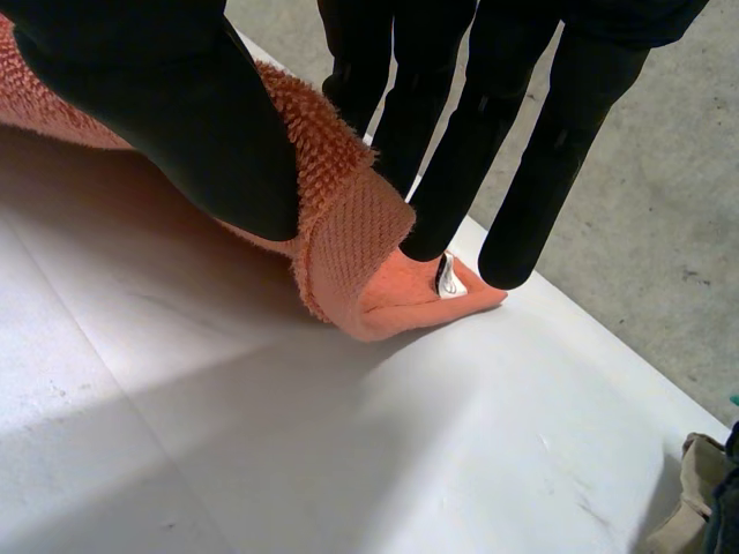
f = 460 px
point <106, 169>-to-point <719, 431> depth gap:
24.2cm
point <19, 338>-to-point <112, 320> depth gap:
2.4cm
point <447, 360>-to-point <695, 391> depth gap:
25.8cm
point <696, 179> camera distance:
49.8cm
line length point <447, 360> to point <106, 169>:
21.0cm
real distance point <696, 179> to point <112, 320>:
58.1cm
